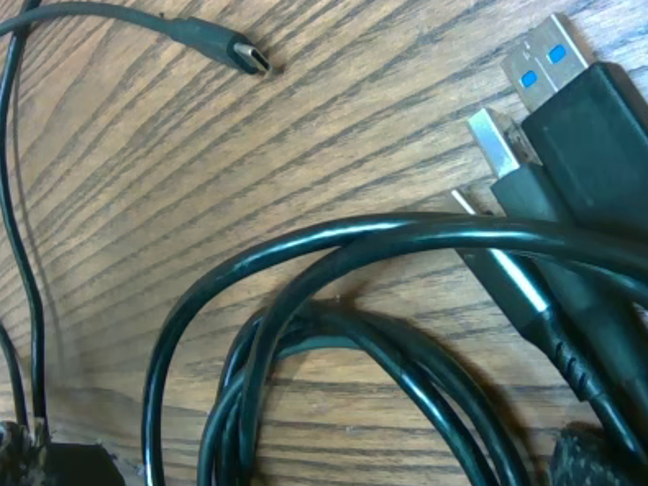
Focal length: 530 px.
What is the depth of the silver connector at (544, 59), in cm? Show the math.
Physical span ≈ 1.2 cm
Edge pixels: (526, 35), (564, 85)
Span in pixels = √((564 − 526)² + (85 − 35)²) = 63 px
Distance from the camera = focal length × physical span / span in pixels = 530 × 1.2 / 63 = 10.1 cm
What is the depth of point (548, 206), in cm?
9.3
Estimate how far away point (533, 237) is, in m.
0.086
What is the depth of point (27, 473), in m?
0.093
